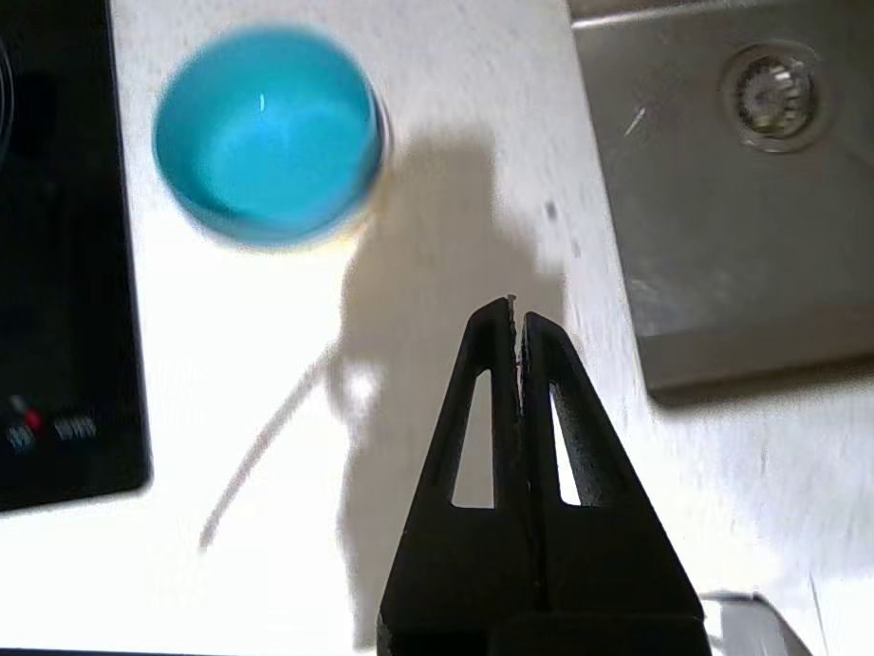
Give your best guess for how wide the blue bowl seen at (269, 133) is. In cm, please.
I'd put it at 12 cm.
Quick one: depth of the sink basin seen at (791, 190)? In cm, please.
It's 37 cm away.
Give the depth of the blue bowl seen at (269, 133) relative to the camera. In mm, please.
It's roughly 348 mm from the lens.
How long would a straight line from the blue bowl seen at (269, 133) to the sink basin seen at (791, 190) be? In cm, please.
About 31 cm, straight-line.
